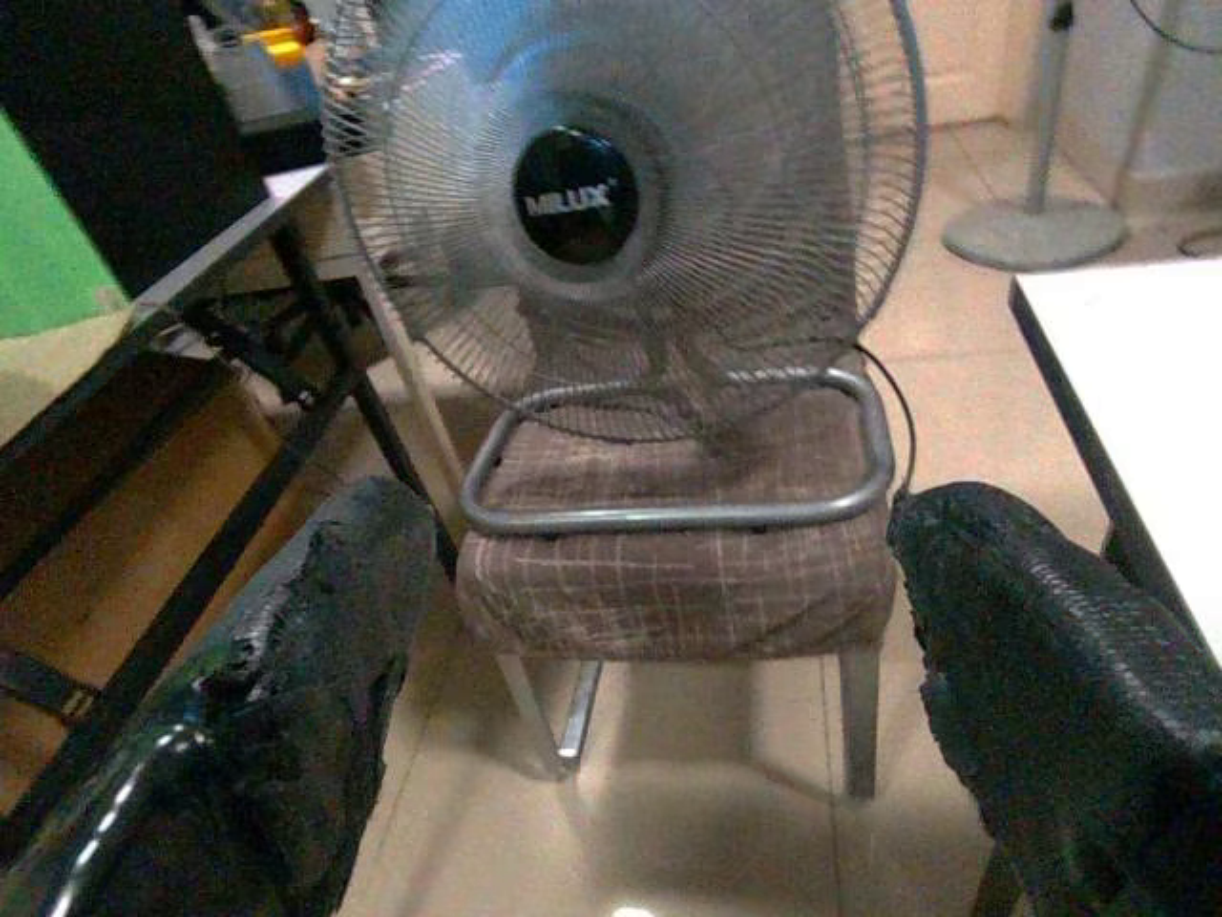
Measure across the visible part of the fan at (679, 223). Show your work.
True size ~ 38.8 cm
Opposite edges: (354, 223), (911, 223)
Size in the image = 911 - 354 = 557 px
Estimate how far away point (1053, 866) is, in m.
0.070
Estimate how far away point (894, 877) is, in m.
0.763
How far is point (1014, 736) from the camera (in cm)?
7.5
